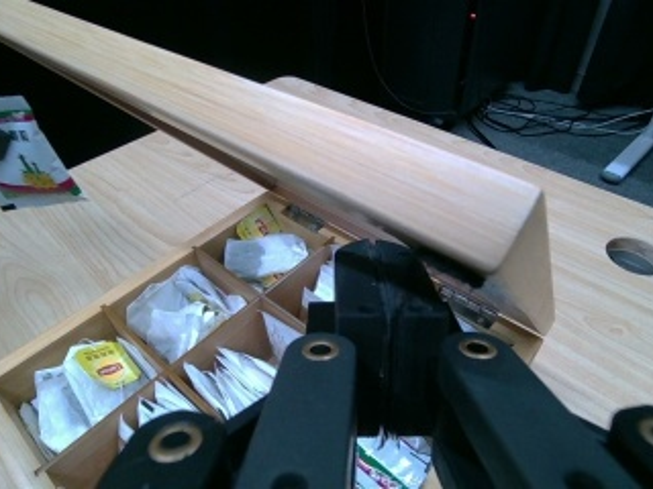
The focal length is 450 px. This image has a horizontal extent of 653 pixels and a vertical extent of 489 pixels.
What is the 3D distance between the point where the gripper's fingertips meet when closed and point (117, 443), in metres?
0.193

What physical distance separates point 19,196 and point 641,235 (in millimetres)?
520

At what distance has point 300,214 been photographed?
33.7 centimetres

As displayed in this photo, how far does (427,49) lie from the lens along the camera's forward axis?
175.7 centimetres

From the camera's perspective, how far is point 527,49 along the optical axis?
7.121 ft

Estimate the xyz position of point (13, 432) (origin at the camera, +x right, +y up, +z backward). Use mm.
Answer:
(-154, -93, -220)

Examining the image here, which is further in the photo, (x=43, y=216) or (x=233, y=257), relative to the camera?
(x=43, y=216)

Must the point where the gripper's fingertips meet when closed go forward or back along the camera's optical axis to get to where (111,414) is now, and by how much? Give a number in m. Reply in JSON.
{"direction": "forward", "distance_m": 0.112}

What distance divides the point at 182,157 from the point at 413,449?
44.6 cm

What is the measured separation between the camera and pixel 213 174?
513mm

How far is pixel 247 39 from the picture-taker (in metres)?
1.356

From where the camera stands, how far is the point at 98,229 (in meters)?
0.448

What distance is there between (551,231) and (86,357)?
39.7 cm

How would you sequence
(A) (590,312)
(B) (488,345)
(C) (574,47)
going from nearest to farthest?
(B) (488,345), (A) (590,312), (C) (574,47)

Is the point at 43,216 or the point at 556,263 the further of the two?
the point at 43,216

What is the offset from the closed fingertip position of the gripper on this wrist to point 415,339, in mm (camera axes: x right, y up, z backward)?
(4, -10, 36)

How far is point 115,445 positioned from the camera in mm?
229

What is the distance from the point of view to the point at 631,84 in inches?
78.10

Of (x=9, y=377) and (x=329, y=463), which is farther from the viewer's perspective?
(x=9, y=377)

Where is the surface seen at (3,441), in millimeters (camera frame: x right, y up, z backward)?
(-157, -95, -217)

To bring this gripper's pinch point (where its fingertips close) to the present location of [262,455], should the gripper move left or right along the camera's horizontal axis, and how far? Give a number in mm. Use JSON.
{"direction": "left", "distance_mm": 19}

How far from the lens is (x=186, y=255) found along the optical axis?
1.012 feet

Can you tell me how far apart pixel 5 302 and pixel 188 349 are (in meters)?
0.240

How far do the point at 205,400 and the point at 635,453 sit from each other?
214mm

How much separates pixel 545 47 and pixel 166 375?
7.806 ft

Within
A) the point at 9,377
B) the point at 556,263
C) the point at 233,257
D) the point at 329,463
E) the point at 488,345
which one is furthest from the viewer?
the point at 556,263

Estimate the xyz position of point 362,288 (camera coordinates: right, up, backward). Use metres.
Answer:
(0.007, -0.009, -0.087)
